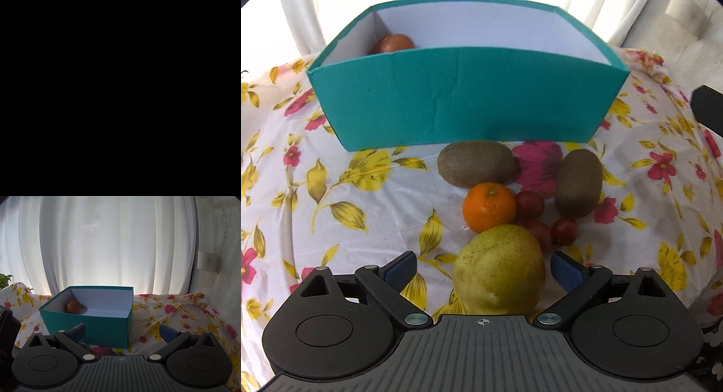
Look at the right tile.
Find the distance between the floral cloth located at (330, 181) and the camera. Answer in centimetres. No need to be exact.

The camera is 20 centimetres from the floral cloth located at (330, 181).

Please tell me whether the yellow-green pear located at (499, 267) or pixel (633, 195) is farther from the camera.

Pixel (633, 195) is farther.

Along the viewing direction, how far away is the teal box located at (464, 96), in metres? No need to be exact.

Close to 0.17 metres.

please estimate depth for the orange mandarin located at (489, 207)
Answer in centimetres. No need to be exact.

16 centimetres.

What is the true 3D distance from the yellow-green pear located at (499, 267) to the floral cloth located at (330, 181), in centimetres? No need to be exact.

They're about 20 centimetres apart.

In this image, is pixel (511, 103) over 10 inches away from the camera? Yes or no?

No.

